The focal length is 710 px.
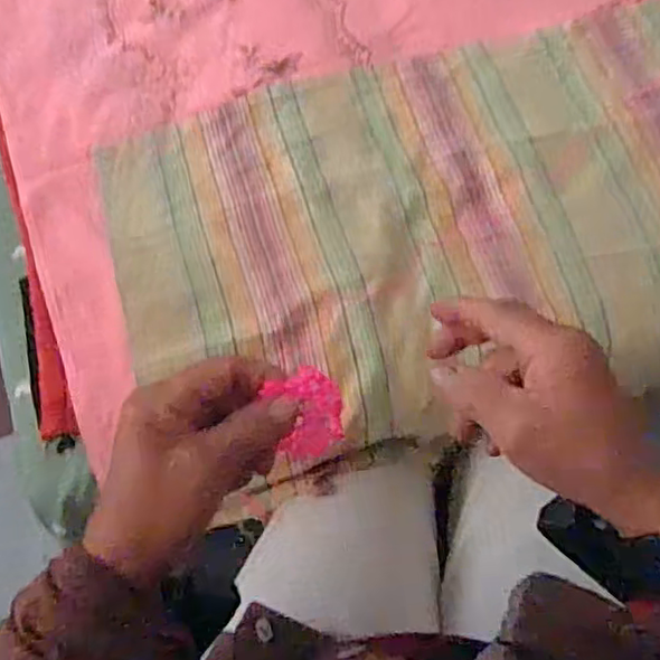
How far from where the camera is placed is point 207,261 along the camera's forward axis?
0.615m

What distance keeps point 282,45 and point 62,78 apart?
0.742 ft

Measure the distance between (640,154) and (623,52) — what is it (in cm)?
13.5

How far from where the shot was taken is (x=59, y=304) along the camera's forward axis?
23.80 inches

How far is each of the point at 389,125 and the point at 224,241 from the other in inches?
7.69

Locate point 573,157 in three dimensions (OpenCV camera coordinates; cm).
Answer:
(22.3, -15.9, 64.8)

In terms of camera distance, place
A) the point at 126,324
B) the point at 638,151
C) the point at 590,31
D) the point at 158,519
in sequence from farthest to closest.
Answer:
the point at 590,31, the point at 638,151, the point at 126,324, the point at 158,519

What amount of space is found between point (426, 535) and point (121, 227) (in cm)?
38.1

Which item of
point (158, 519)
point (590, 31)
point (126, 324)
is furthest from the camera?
point (590, 31)

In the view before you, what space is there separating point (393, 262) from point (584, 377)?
0.291 metres

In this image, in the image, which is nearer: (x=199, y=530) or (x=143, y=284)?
(x=199, y=530)

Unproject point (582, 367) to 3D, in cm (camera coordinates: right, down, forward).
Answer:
(12.0, 1.8, 33.6)

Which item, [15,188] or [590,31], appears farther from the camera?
[590,31]

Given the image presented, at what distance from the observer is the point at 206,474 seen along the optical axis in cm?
34.5

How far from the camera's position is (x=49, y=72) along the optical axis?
0.724 meters

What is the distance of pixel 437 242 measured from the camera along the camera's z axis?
0.620 metres

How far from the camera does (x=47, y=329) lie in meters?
0.596

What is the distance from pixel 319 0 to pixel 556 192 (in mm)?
335

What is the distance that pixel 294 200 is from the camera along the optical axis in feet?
2.082

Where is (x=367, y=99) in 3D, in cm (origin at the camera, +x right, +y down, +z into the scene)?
(3.6, -22.4, 68.5)

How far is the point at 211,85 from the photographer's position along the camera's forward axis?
699mm

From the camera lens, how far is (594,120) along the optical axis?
2.198 ft

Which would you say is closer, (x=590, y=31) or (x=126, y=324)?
(x=126, y=324)
